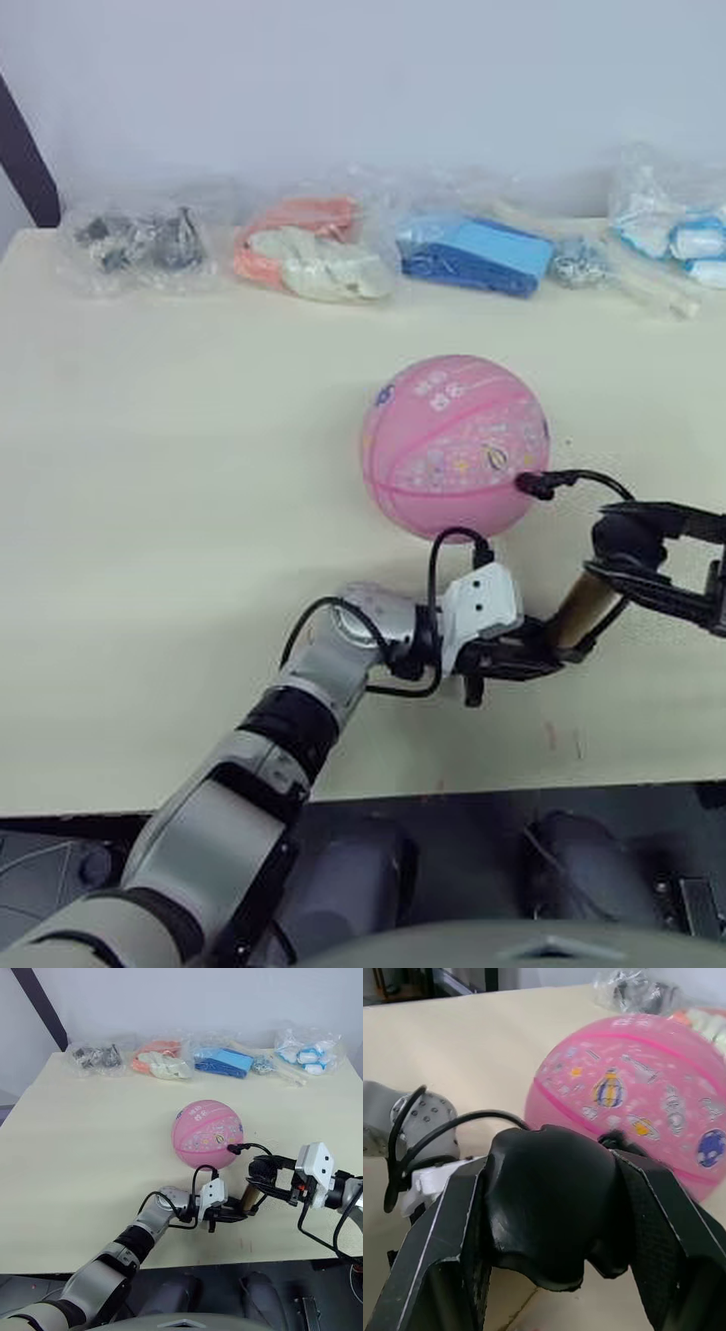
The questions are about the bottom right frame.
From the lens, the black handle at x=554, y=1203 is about 7.0 cm away.
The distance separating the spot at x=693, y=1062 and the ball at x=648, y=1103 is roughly 4.2 cm.
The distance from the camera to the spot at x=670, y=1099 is 20.4 cm.
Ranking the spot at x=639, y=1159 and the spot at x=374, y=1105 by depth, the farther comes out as the spot at x=374, y=1105.
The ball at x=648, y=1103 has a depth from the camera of 20.4 cm.
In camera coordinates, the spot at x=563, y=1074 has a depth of 23.3 cm.
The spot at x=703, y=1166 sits 22.1 cm from the camera.
